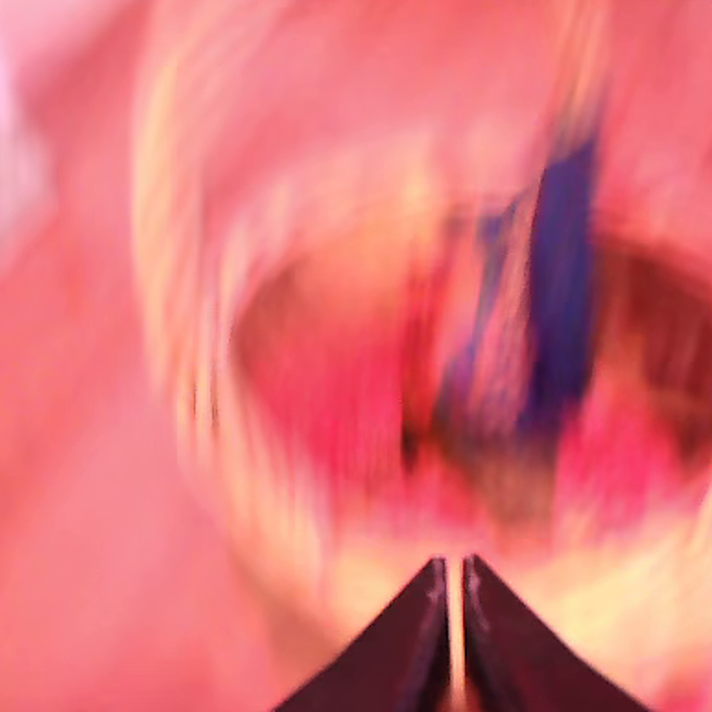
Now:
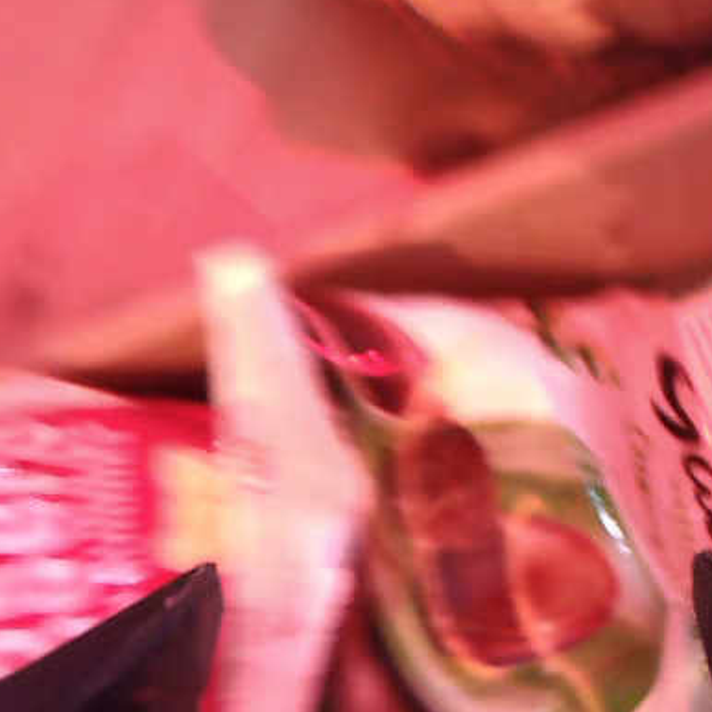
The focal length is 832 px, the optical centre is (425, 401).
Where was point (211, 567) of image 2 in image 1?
on the gripper
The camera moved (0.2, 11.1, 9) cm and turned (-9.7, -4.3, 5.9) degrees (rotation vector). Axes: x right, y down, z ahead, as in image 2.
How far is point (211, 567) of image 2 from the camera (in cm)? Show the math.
Same point in image 1: it moves with the camera, so can't triangulate
Depth by eye: about 12.8 cm
